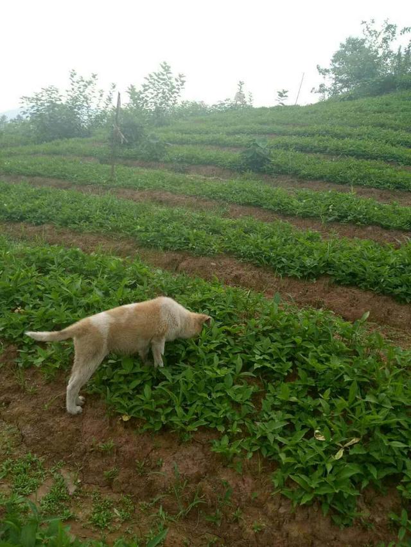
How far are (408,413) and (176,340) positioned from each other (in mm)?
2481

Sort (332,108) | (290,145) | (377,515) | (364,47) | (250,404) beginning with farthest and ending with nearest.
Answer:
(364,47), (332,108), (290,145), (250,404), (377,515)

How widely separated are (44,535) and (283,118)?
19830 mm

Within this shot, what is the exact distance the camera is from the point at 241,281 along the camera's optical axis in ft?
19.6

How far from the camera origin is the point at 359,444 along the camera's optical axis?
3277mm

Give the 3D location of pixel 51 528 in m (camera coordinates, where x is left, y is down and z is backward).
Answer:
(1.06, 1.76, -2.55)

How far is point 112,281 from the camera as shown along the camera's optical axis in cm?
535

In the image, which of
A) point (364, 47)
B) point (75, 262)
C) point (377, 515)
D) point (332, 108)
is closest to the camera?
point (377, 515)

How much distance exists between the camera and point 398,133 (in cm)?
1426

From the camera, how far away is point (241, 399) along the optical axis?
3686mm

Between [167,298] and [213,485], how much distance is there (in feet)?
6.18

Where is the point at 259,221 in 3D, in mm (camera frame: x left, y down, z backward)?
(-1195, -1146, -8148)

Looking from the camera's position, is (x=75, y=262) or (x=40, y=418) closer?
(x=40, y=418)

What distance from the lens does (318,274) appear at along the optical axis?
19.6ft

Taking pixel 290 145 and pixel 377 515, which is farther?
pixel 290 145

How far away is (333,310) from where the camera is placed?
17.3 feet

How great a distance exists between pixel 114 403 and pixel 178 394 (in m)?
0.64

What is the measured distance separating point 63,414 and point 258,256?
13.1ft

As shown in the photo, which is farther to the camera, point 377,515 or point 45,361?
point 45,361

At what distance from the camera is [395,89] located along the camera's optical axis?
22.1 meters

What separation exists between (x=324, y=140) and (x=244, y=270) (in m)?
10.3

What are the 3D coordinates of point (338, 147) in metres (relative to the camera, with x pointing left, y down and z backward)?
(-4.72, -4.46, -13.11)

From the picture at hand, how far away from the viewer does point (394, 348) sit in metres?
4.29
